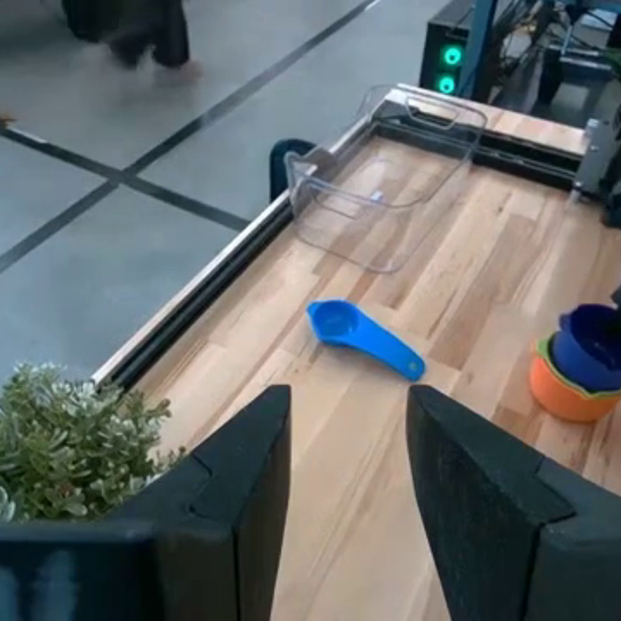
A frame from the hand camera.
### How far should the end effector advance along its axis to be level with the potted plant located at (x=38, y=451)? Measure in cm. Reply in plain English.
The gripper's remaining advance to be level with the potted plant located at (x=38, y=451) is 12.4cm.

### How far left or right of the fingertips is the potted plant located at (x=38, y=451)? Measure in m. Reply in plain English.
Lining my fingers up with the potted plant located at (x=38, y=451) takes a sideways move of 0.134m left.

